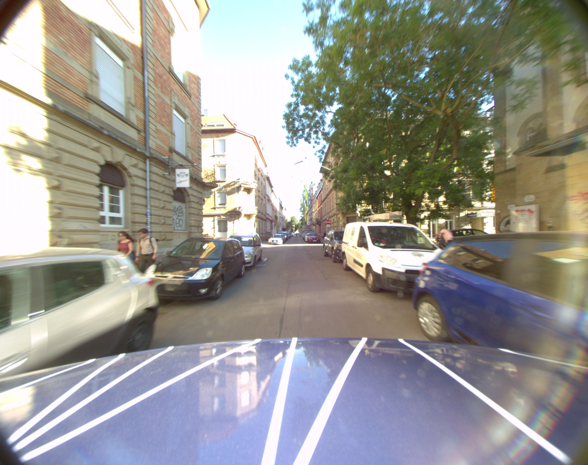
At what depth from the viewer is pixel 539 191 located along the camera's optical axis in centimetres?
919

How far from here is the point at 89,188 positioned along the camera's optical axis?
588 centimetres

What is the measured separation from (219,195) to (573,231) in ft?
89.5

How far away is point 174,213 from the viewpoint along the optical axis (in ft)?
33.6

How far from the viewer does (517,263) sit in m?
1.92

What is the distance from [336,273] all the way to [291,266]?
283 cm

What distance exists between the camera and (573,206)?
4.78 metres

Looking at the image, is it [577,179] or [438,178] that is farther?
[438,178]

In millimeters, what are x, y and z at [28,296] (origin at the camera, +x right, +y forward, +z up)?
(-2135, 1650, -495)

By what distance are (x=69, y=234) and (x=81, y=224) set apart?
1.44 feet

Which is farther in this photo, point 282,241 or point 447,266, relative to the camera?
point 282,241

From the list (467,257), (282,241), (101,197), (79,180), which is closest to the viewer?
(467,257)

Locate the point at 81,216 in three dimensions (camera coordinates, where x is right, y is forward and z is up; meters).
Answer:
(-5.82, 5.62, 0.50)

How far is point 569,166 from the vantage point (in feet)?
15.8

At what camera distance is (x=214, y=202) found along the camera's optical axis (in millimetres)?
26209

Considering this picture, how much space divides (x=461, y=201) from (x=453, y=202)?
7.26 feet

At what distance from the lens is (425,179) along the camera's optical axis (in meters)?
8.61

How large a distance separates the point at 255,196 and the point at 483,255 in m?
28.8

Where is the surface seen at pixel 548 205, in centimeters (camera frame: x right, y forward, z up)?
(1087, 885, 124)

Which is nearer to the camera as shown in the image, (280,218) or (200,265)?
(200,265)

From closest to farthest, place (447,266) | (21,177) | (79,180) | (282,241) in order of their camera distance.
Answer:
(447,266), (21,177), (79,180), (282,241)

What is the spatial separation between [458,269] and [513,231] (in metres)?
11.4

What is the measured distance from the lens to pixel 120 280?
2.59 metres
